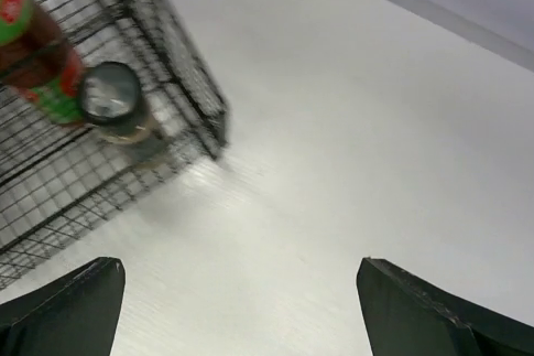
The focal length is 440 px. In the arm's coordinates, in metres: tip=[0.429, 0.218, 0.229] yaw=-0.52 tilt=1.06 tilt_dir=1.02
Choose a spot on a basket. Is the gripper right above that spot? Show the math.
Basket: pixel (52, 181)
Going straight down, the gripper lands at: (229, 284)
Error right in the picture ≈ -0.155 m
Error up in the picture ≈ 0.088 m
Picture right, in the arm's axes = (cos(yaw), sin(yaw)) = (cos(-0.52), sin(-0.52)) = (0.868, -0.497)
Picture up, in the arm's axes = (-sin(yaw), cos(yaw)) = (0.497, 0.868)
Move = error right × picture right + error up × picture up = -0.155 × (0.868, -0.497) + 0.088 × (0.497, 0.868) = (-0.091, 0.153) m
New position = tip + move = (0.429, 0.218) + (-0.091, 0.153) = (0.338, 0.371) m
Distance to move = √((-0.091)² + 0.153²) = 0.178 m
Lined up (within 0.02 m)? 0.178 ≥ 0.02, so no
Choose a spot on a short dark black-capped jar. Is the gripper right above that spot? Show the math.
Short dark black-capped jar: pixel (113, 104)
Going straight down, the gripper lands at: (229, 284)
Error right in the picture ≈ -0.069 m
Error up in the picture ≈ 0.098 m
Picture right, in the arm's axes = (cos(yaw), sin(yaw)) = (cos(-0.52), sin(-0.52)) = (0.868, -0.497)
Picture up, in the arm's axes = (-sin(yaw), cos(yaw)) = (0.497, 0.868)
Move = error right × picture right + error up × picture up = -0.069 × (0.868, -0.497) + 0.098 × (0.497, 0.868) = (-0.011, 0.119) m
New position = tip + move = (0.429, 0.218) + (-0.011, 0.119) = (0.418, 0.337) m
Distance to move = √((-0.011)² + 0.119²) = 0.120 m
Lined up (within 0.02 m)? 0.120 ≥ 0.02, so no
